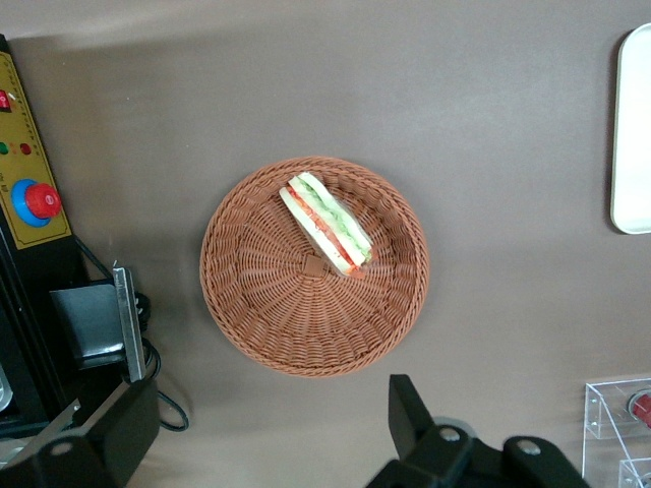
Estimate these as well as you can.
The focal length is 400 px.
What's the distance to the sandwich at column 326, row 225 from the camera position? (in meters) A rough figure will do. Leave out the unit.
0.44
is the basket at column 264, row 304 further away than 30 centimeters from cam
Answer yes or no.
Yes
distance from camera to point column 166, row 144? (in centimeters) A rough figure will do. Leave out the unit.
52
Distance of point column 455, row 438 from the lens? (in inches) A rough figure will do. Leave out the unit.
4
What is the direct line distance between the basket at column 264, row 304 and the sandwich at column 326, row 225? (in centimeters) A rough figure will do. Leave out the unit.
18
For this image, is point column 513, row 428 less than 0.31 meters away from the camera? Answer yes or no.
No
